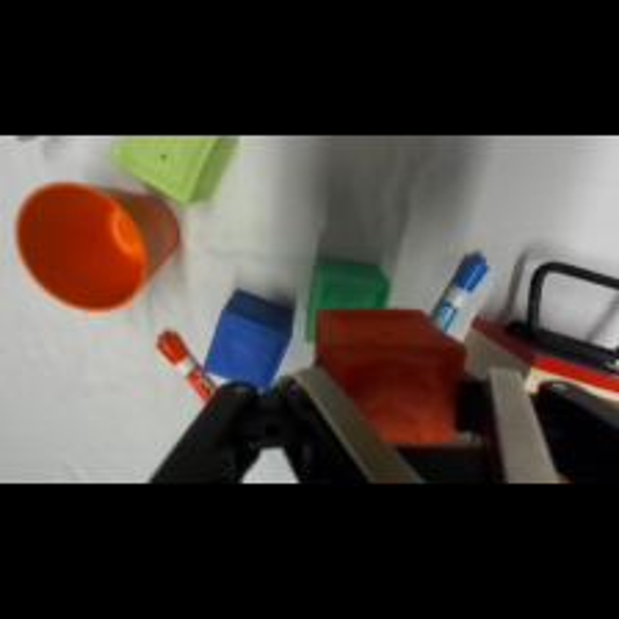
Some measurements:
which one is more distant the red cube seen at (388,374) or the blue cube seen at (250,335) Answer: the blue cube
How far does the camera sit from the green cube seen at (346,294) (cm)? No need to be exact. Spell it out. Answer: twenty-four centimetres
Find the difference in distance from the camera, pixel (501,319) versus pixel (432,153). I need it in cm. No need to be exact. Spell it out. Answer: five centimetres
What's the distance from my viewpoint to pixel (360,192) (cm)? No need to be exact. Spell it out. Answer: twenty-six centimetres
